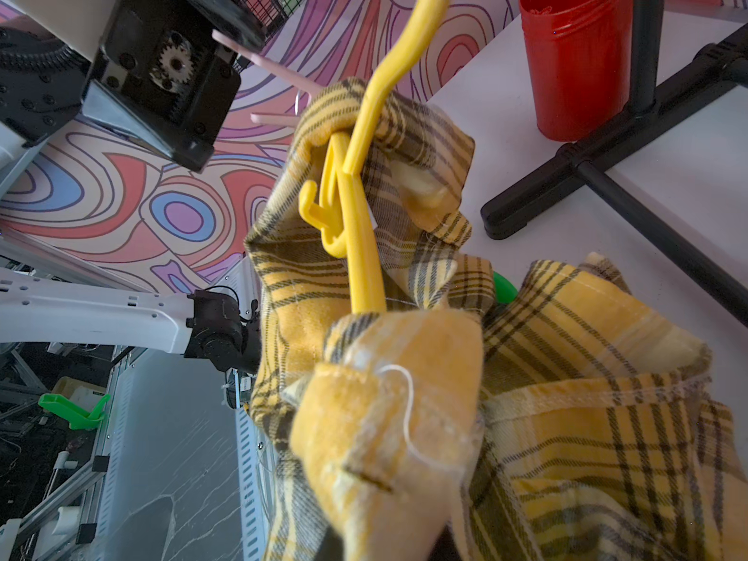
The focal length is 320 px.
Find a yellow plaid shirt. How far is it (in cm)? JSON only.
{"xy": [566, 414], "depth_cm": 15.8}
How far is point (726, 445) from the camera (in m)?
0.15
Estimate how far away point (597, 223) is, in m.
0.36
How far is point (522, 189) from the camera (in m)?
0.39
